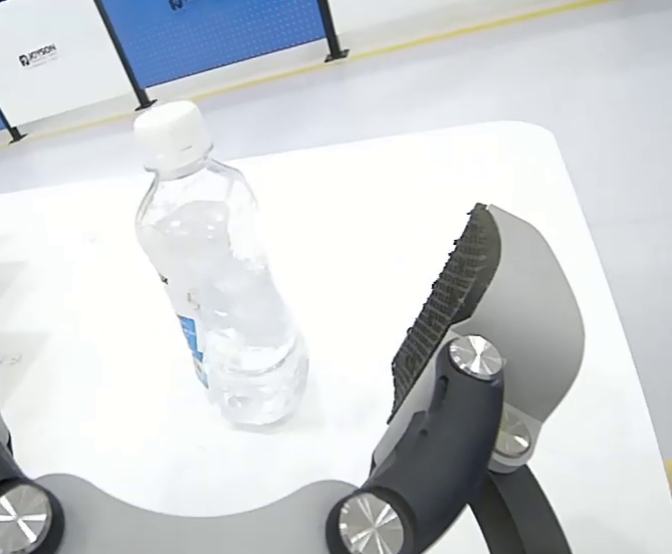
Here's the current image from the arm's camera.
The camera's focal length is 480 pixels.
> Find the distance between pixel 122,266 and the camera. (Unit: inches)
17.2
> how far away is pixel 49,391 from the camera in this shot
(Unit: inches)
13.1
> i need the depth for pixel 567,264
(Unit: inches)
13.0
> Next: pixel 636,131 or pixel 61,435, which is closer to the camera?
pixel 61,435
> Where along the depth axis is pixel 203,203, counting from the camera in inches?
7.5
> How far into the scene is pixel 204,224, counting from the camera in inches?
7.6
